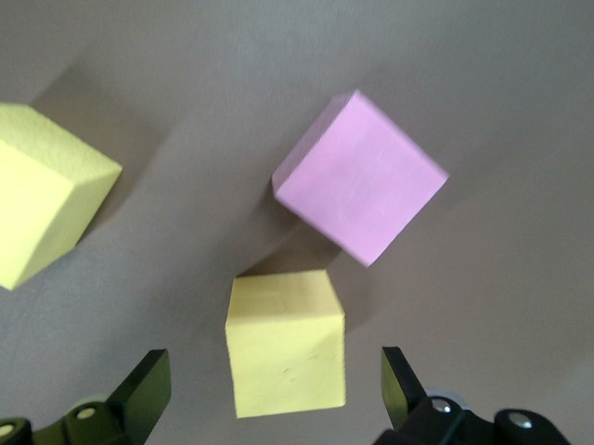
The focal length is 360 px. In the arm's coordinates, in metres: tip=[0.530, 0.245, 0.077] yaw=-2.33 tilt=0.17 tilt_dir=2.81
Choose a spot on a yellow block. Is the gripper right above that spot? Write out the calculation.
Yellow block: pixel (285, 343)
Going straight down, the gripper lands at: (274, 329)
Gap right in the image: about 0.005 m
Gap up in the image: about -0.009 m
Image right, in the arm's axes = (cos(yaw), sin(yaw)) = (cos(-2.33), sin(-2.33)) = (-0.688, -0.725)
Image up, in the arm's axes = (-sin(yaw), cos(yaw)) = (0.725, -0.688)
Move = gap right * image right + gap up * image up = 0.005 * (-0.688, -0.725) + (-0.009) * (0.725, -0.688) = (-0.010, 0.003) m
Goal = tip + move = (0.530, 0.245) + (-0.010, 0.003) = (0.520, 0.248) m
Length of the move = sqrt((-0.010)^2 + 0.003^2) = 0.010 m
Lined up (within 0.02 m)? 0.010 < 0.02, so yes
